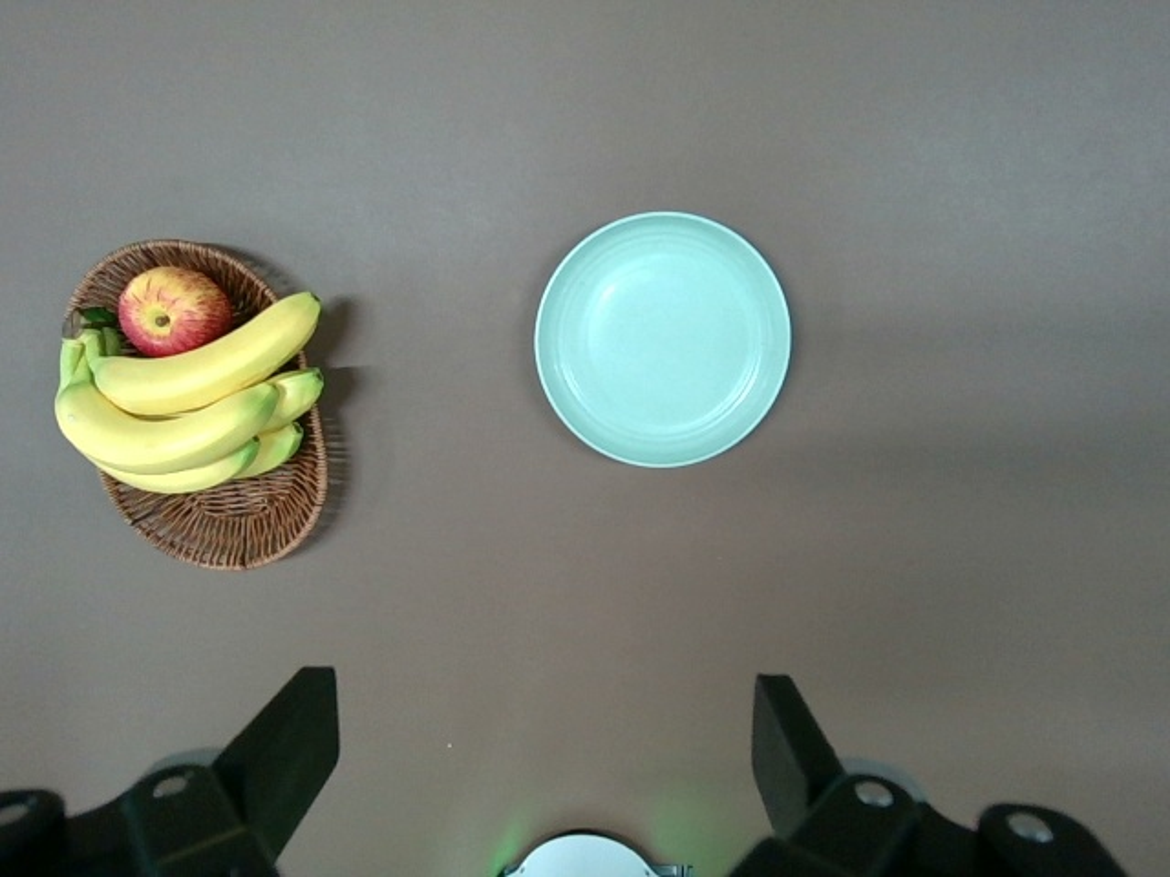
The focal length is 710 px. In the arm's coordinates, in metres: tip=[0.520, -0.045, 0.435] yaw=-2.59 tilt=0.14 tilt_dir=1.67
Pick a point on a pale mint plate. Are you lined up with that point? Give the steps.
Pale mint plate: at (660, 337)
Where the gripper would land: (610, 408)
Offset right in the picture ≈ 0.041 m
Offset up in the picture ≈ 0.058 m
Picture right, in the arm's axes = (cos(yaw), sin(yaw)) = (cos(-2.59), sin(-2.59)) = (-0.852, -0.524)
Picture up, in the arm's axes = (-sin(yaw), cos(yaw)) = (0.524, -0.852)
Move = offset right · picture right + offset up · picture up = 0.041 · (-0.852, -0.524) + 0.058 · (0.524, -0.852) = (-0.005, -0.071) m
New position = tip + move = (0.520, -0.045) + (-0.005, -0.071) = (0.515, -0.116) m
Length of the move = √((-0.005)² + (-0.071)²) = 0.071 m
Lined up (within 0.02 m)? 0.071 ≥ 0.02, so no
